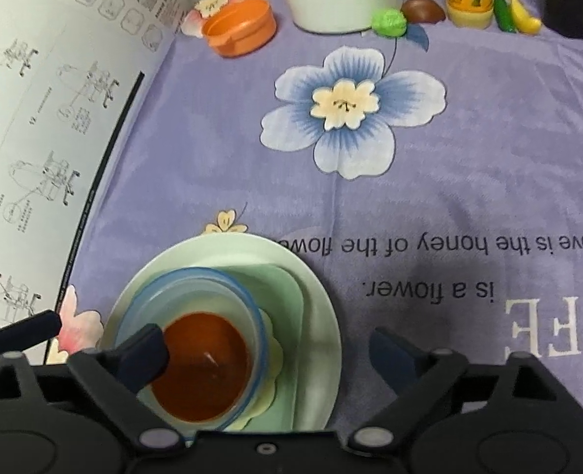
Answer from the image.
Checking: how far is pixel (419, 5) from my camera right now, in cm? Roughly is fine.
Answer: about 33 cm
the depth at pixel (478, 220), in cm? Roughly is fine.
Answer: about 23 cm
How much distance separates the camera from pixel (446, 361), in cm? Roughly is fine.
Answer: about 9 cm
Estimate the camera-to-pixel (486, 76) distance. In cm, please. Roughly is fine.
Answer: about 28 cm
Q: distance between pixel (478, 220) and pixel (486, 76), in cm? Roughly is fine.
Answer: about 16 cm
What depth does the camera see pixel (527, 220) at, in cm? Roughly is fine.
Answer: about 22 cm
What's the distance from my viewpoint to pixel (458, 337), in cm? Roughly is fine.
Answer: about 20 cm
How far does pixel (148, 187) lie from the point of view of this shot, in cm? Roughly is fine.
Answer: about 34 cm
